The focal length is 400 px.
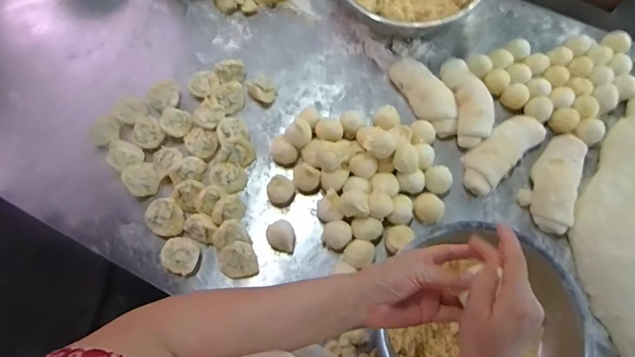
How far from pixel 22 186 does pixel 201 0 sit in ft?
1.610

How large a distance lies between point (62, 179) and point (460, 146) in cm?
70.4

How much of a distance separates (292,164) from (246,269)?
19.4 cm

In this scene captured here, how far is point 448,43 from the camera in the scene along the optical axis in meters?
0.787

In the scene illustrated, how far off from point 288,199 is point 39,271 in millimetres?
1327

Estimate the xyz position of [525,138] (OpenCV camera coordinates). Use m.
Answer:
(0.354, -0.067, 0.684)

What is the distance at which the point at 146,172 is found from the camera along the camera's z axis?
26.95 inches

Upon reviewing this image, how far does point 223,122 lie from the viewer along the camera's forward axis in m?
0.701

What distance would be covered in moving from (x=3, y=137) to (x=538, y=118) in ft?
3.169

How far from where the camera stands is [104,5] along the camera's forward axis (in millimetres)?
825

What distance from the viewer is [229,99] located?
0.737 meters

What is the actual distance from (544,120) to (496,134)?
3.96 inches

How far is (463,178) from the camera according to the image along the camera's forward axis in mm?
685

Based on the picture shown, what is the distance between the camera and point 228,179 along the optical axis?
0.668 metres

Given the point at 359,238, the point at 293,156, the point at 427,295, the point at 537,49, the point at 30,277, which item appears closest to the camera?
the point at 427,295

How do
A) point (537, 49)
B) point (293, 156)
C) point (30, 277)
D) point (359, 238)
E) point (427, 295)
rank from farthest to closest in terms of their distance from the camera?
point (30, 277) → point (537, 49) → point (293, 156) → point (359, 238) → point (427, 295)

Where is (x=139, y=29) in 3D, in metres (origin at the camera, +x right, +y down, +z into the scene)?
(-0.359, -0.300, 0.807)

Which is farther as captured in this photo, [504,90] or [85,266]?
[85,266]

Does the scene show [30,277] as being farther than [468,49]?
Yes

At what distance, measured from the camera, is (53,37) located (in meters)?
0.792

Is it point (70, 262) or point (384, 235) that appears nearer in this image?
point (384, 235)

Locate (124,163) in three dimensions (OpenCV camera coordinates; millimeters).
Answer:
(-326, -25, 676)

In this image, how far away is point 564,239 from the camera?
65.6 cm
